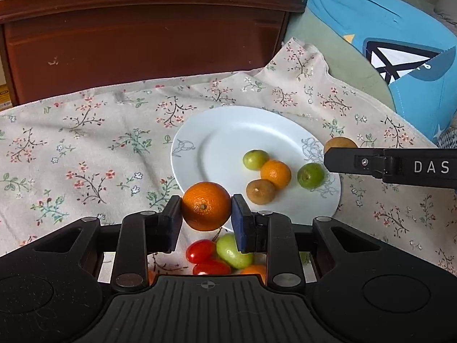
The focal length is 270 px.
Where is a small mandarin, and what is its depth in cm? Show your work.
Position in the image: (275, 174)
Endpoints: (263, 164), (289, 182)
Apparent size = sqrt((289 - 263)^2 + (182 - 164)^2) = 32 px
Actual size ≈ 3.3 cm
Distance = focal length * actual size / apparent size = 270 * 3.3 / 32 = 27.8 cm
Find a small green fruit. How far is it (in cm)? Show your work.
Position in the image: (255, 159)
Endpoints: (246, 168), (263, 150)
Apparent size = sqrt((263 - 246)^2 + (168 - 150)^2) = 25 px
Actual size ≈ 2.7 cm
Distance = focal length * actual size / apparent size = 270 * 2.7 / 25 = 29.2 cm
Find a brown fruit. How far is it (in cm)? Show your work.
Position in the image: (261, 191)
Endpoints: (261, 179), (261, 205)
Apparent size = 205 - 179 = 26 px
Actual size ≈ 2.5 cm
Distance = focal length * actual size / apparent size = 270 * 2.5 / 26 = 26.0 cm
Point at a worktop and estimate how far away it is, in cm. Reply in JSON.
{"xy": [28, 176], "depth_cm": 24.3}
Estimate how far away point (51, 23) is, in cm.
26.2
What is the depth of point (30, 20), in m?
0.245
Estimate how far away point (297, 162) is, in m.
0.325
